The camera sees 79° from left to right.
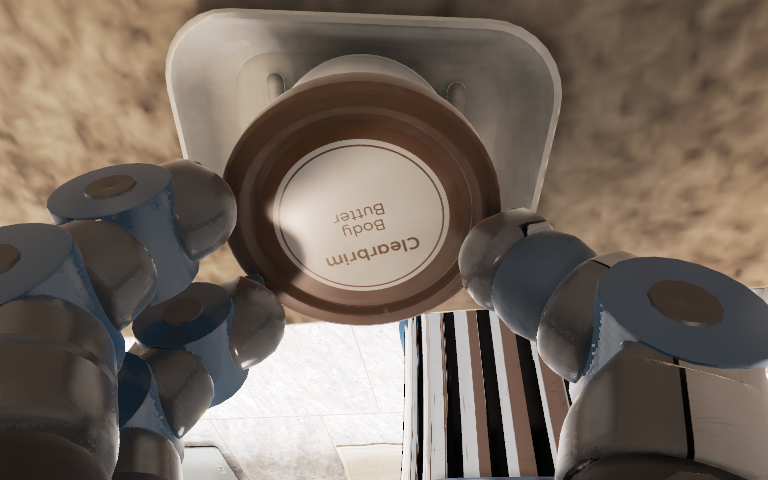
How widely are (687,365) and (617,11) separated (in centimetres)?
12.3

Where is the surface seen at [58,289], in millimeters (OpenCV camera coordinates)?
(-46, 7, 66)

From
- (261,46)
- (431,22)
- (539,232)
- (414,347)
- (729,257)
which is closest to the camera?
(539,232)

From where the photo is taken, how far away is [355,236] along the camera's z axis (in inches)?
4.75

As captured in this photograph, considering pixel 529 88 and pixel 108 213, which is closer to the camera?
pixel 108 213

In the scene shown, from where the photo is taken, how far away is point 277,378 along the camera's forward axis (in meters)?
1.623

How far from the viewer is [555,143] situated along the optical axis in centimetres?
17.2

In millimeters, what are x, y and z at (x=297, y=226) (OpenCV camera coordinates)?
(-22, -3, 119)

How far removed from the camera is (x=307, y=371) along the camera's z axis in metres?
1.585

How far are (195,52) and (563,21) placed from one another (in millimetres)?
117

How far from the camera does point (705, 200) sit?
178 millimetres

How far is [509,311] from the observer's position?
0.095m

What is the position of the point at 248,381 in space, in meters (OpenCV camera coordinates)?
(-0.475, 0.496, 1.649)

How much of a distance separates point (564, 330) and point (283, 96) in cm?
7.5

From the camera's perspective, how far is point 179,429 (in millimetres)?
95

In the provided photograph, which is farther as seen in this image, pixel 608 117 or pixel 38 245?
pixel 608 117

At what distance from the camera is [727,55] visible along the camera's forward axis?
0.150 metres

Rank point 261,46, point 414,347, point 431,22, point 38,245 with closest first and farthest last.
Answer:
1. point 38,245
2. point 431,22
3. point 261,46
4. point 414,347

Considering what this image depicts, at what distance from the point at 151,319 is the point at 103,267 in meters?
0.031

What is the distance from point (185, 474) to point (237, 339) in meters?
2.299

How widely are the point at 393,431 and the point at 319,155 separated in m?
1.770

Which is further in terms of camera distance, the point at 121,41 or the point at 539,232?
the point at 121,41

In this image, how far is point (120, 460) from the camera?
7.5 centimetres
